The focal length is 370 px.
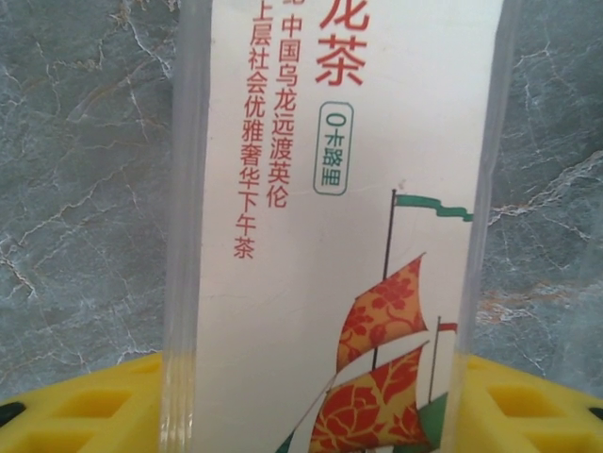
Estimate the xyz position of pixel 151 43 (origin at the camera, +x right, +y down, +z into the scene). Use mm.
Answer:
(-45, -56, 113)

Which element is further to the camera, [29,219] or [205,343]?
[29,219]

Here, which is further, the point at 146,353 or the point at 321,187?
the point at 146,353

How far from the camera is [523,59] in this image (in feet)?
0.36

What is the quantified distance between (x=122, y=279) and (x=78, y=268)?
0.01 m

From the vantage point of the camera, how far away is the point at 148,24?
0.11 meters

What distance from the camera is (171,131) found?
0.12 meters

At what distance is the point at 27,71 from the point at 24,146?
23 millimetres

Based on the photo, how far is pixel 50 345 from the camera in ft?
0.41

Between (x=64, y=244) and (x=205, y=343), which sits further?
(x=64, y=244)

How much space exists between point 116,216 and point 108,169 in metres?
0.01

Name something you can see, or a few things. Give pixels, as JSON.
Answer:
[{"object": "clear plastic bottle", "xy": [339, 190]}]

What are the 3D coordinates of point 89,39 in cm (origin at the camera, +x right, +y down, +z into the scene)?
(-6.4, -5.8, 11.3)

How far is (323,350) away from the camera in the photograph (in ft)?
0.18

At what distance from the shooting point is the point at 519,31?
0.11 meters

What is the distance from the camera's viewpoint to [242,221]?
5.3 centimetres

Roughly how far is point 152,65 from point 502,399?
0.13 meters

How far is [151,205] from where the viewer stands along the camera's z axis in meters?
0.12
